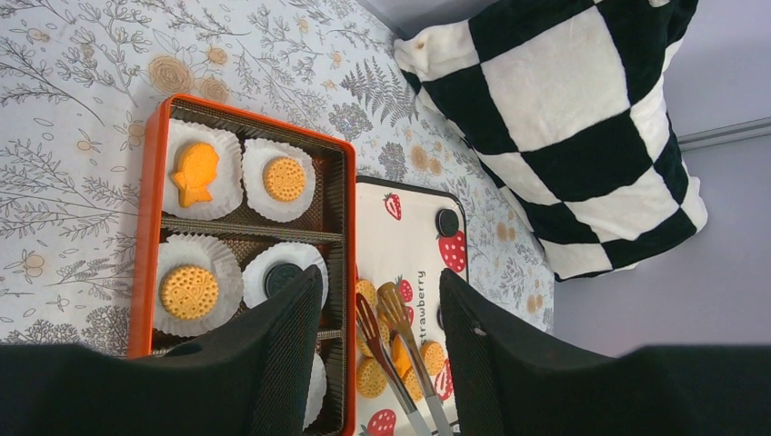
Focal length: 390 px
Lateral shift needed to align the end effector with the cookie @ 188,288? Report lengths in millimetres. 176 mm left
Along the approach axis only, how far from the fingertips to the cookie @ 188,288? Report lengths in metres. ~0.096 m
